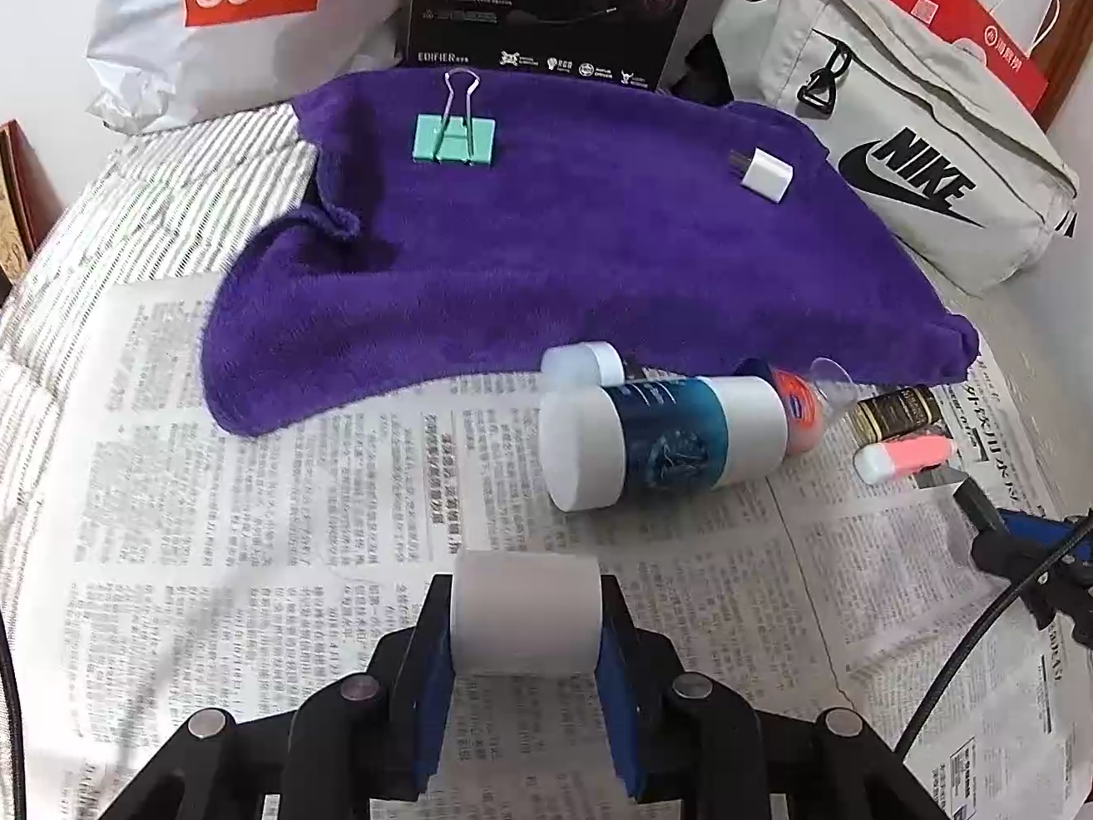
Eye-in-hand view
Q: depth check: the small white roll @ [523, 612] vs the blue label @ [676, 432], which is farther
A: blue label
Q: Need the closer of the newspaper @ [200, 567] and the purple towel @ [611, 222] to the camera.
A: newspaper
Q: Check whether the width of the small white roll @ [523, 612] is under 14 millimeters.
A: No
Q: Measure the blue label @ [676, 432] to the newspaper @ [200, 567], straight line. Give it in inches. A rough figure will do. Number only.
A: 6
